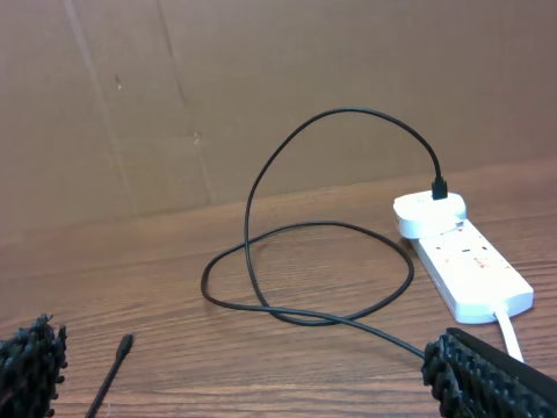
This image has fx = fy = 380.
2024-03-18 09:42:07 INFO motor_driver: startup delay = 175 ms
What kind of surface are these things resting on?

A brown wood-grain surface

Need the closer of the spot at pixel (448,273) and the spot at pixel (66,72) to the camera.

The spot at pixel (448,273)

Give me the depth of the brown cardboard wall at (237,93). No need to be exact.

About 58 centimeters

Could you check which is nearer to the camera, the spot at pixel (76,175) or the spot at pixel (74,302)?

The spot at pixel (74,302)

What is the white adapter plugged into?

The white power strip

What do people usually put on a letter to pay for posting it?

A postage stamp

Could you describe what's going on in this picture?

A white power strip with a white adapter plugged into its far end sits on a wooden surface. A black cable rises from the adapter, arcs through the air and loops around on the surface, and another black cable end lies off to the left. Dark, textured gripper fingers show at the bottom corners, and a plain brown panel stands behind everything.

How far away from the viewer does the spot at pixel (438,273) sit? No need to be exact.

About 36 centimeters

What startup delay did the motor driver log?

175 ms

